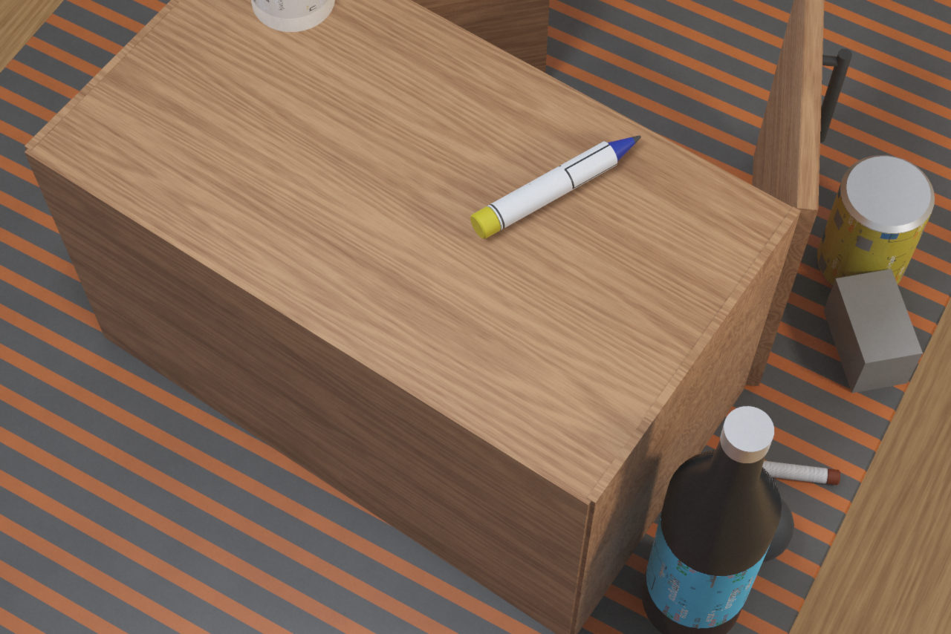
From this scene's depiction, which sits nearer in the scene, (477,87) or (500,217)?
(500,217)

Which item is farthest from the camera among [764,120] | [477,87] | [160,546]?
[764,120]

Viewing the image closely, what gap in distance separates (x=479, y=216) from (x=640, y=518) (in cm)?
27.6

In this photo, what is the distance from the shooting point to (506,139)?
3.626 feet

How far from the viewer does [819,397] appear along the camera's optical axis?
1.306m

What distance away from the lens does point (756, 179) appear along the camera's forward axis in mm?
1368

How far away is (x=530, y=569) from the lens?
3.714ft

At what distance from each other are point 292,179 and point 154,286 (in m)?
0.143

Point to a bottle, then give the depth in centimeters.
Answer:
(713,531), 103.2 centimeters

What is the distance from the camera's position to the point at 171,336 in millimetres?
1222

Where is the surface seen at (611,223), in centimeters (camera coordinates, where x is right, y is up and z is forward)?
(9.1, 6.3, 107.2)

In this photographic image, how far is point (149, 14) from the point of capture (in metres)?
1.501

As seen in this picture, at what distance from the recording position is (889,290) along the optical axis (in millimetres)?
1293

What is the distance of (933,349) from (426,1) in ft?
3.580

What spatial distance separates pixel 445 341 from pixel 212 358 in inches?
9.76

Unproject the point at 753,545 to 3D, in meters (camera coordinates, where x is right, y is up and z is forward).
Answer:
(0.180, -0.148, 1.042)

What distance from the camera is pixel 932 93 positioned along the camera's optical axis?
57.24 inches

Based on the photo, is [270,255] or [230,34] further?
[230,34]

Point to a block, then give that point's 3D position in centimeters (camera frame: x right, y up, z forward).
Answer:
(872,330), at (31.4, -1.1, 127.6)
